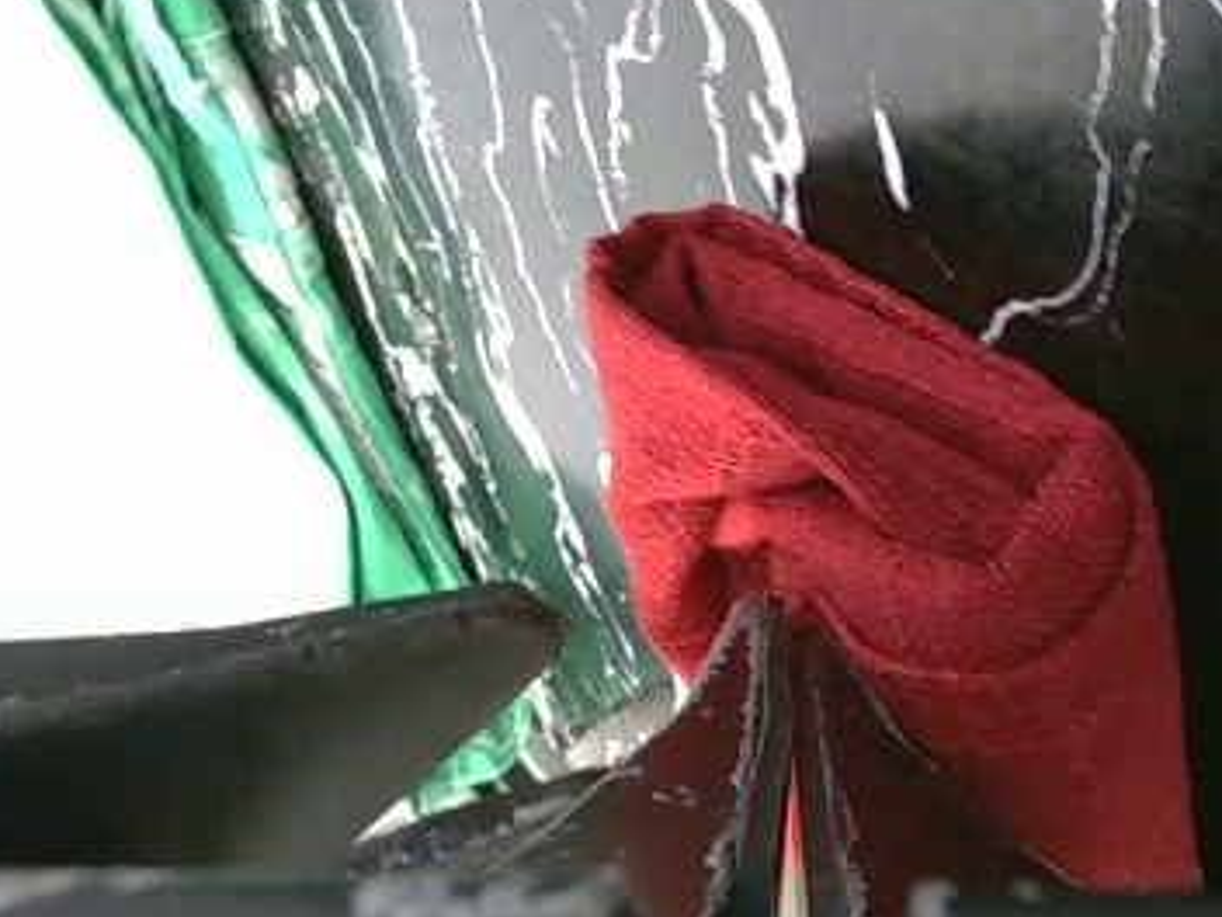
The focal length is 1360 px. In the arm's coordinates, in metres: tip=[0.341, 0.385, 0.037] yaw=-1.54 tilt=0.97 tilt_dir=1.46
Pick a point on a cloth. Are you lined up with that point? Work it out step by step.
Cloth: at (827, 453)
Going straight down, the gripper lands at: (967, 545)
Offset right in the picture ≈ 0.007 m (measured in the arm's xy plane; from this camera angle, the point appears left of the landing spot)
Offset up in the picture ≈ 0.032 m
Picture right, in the arm's axes = (cos(yaw), sin(yaw)) = (cos(-1.54), sin(-1.54)) = (0.031, -1.000)
Picture up, in the arm's axes = (-sin(yaw), cos(yaw)) = (1.000, 0.031)
Move = offset right · picture right + offset up · picture up = 0.007 · (0.031, -1.000) + 0.032 · (1.000, 0.031) = (0.032, -0.006) m
Target = tip + move = (0.341, 0.385) + (0.032, -0.006) = (0.373, 0.379) m
Distance to move = √(0.032² + (-0.006)²) = 0.033 m
Lined up (within 0.02 m)? 0.033 ≥ 0.02, so no
